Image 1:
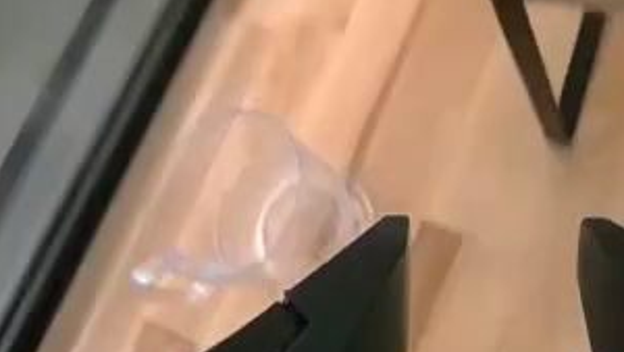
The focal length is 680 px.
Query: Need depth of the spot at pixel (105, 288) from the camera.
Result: Approx. 17.3 in
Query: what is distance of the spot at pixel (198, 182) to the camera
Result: Approx. 17.2 in
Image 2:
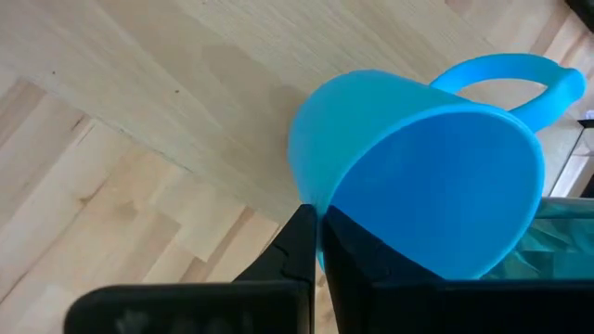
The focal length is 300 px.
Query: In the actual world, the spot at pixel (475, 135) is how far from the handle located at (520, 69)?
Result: Approx. 1.6 in
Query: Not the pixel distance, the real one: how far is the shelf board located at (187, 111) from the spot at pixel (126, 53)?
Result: Approx. 1.8 in
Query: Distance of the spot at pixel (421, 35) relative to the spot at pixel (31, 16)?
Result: Approx. 9.2 in
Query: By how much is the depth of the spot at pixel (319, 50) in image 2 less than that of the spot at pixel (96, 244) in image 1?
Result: 10.3 in
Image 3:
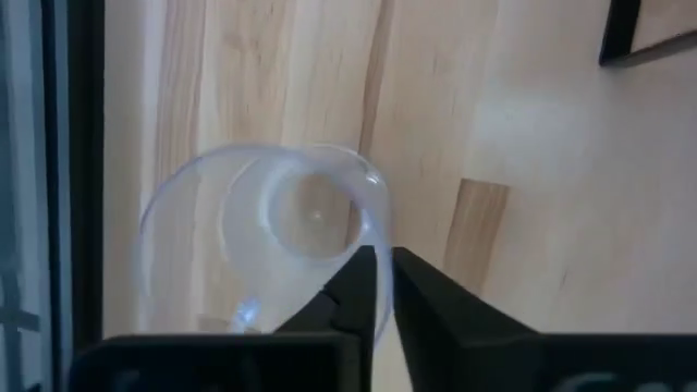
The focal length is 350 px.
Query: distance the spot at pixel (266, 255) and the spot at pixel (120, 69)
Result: Approx. 5.4 in
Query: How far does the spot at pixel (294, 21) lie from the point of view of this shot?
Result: Approx. 7.4 in
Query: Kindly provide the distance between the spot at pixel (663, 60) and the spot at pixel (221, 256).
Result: Approx. 9.8 in
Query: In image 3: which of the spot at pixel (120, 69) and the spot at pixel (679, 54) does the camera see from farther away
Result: The spot at pixel (120, 69)
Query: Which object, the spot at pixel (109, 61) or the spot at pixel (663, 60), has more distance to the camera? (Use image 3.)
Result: The spot at pixel (109, 61)
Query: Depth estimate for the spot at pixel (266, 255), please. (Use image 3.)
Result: Approx. 8.1 in
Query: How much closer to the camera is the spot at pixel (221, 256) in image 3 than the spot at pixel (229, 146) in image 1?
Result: 8.4 in
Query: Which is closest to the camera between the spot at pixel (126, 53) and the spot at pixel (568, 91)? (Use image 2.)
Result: The spot at pixel (568, 91)
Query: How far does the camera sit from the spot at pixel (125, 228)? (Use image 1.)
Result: Approx. 17.6 in
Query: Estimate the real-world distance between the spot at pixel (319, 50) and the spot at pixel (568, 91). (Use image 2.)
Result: Approx. 5.1 in
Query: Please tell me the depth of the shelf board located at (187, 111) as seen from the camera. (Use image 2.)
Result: Approx. 7.0 in
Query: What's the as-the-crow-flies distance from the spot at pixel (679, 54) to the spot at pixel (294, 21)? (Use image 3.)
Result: Approx. 7.1 in
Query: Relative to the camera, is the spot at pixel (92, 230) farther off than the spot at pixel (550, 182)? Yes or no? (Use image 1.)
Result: Yes
